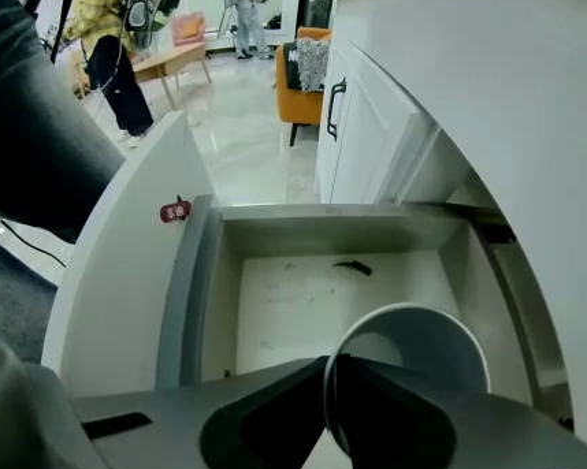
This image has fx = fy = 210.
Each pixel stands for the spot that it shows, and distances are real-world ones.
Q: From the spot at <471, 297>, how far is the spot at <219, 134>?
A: ~1.580 m.
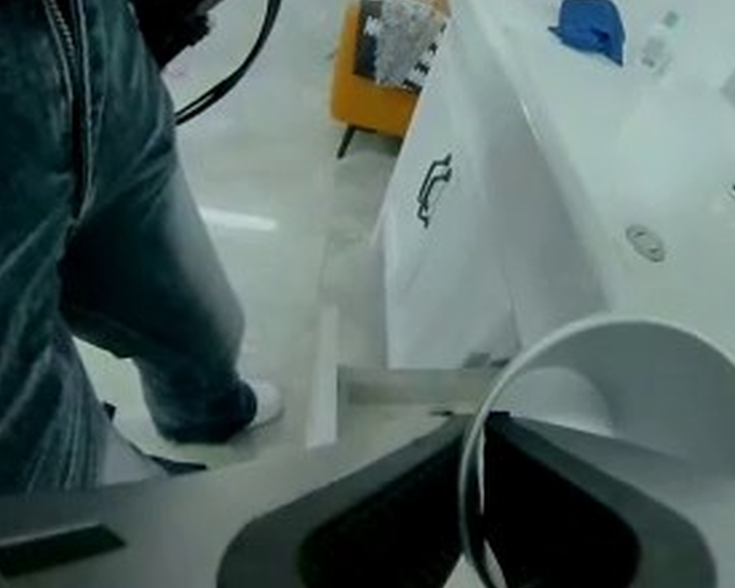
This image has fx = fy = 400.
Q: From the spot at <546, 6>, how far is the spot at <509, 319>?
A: ~0.669 m.
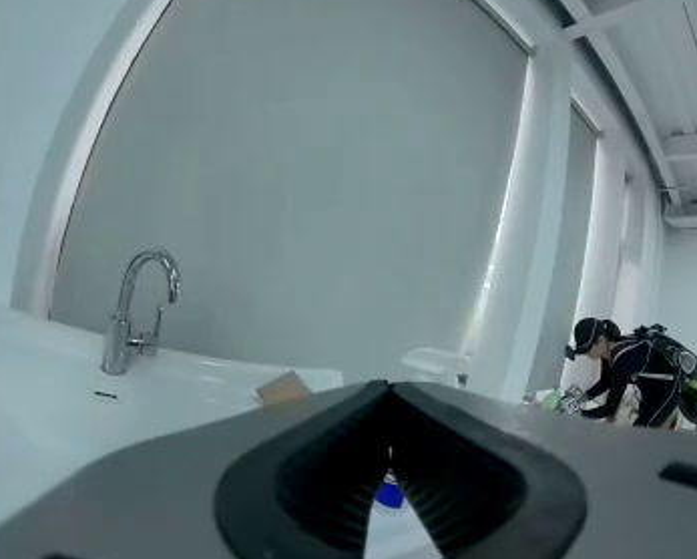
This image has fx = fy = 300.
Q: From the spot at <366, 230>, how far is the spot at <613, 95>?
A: ~2.357 m.
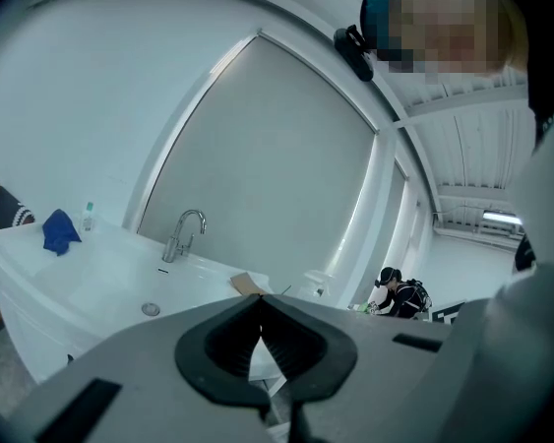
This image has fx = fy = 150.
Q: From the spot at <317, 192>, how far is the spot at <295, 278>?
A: ~0.713 m.
